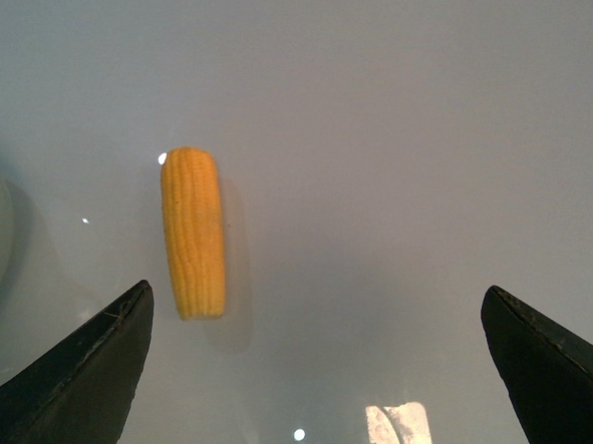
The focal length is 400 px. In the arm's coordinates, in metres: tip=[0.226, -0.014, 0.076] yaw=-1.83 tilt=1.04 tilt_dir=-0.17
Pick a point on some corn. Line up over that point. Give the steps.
Corn: at (191, 205)
Where the gripper would land: (336, 387)
Offset right in the image ≈ -0.113 m
Offset up in the image ≈ 0.133 m
Image right, in the arm's axes = (cos(yaw), sin(yaw)) = (cos(-1.83), sin(-1.83)) = (-0.256, -0.967)
Image up, in the arm's axes = (-sin(yaw), cos(yaw)) = (0.967, -0.256)
Move = offset right × image right + offset up × image up = -0.113 × (-0.256, -0.967) + 0.133 × (0.967, -0.256) = (0.158, 0.075) m
Goal = tip + move = (0.226, -0.014) + (0.158, 0.075) = (0.384, 0.061) m
Length of the move = √(0.158² + 0.075²) = 0.175 m
Lined up before the move (within 0.02 m)? 0.175 ≥ 0.02, so no
